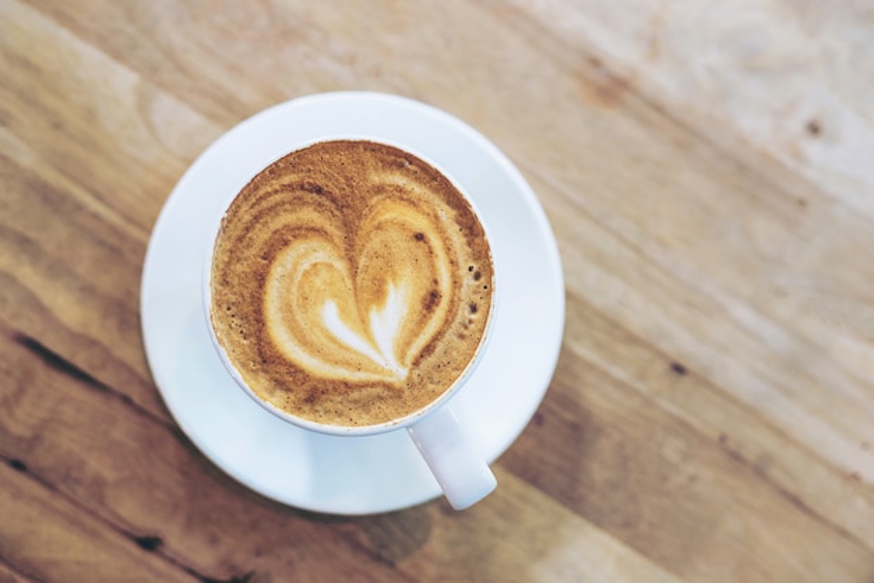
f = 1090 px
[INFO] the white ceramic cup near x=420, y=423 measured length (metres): 0.120
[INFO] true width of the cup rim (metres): 0.092
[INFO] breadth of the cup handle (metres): 0.014
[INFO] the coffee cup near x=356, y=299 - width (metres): 0.090
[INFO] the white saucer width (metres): 0.140
